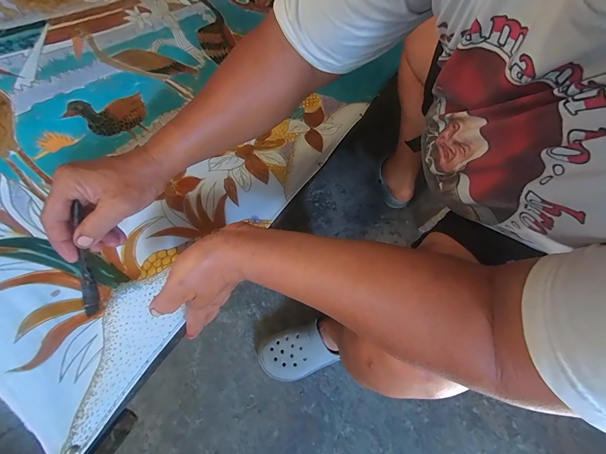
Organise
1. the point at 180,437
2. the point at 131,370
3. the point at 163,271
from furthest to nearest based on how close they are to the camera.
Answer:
the point at 180,437 → the point at 163,271 → the point at 131,370

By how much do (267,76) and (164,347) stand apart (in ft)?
1.14

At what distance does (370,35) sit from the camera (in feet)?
0.94

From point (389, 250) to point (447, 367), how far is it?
0.10 metres

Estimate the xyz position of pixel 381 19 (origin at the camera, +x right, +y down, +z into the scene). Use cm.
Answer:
(7.3, -19.4, 26.7)

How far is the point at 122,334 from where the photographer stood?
0.34m

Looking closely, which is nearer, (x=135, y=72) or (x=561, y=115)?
(x=561, y=115)

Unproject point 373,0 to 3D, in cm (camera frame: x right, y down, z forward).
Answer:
(6.2, -19.9, 25.1)

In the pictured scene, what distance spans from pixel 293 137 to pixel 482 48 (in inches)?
16.12

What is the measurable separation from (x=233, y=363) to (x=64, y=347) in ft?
1.47

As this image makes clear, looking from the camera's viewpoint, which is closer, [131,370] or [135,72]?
[131,370]

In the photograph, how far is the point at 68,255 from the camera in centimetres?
30.6

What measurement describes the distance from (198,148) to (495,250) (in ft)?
1.44

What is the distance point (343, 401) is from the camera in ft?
2.19

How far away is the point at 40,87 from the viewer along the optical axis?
44.0 cm

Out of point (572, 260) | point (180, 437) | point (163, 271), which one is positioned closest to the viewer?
point (572, 260)

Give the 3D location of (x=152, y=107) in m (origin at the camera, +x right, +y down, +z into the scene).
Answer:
(-0.269, -0.213, 0.509)

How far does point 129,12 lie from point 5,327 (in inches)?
23.26

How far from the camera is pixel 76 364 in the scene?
31.7 cm

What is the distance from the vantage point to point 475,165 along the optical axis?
0.924ft

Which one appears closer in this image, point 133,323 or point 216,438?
point 133,323

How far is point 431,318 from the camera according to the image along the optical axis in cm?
21.2

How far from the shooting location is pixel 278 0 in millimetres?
314
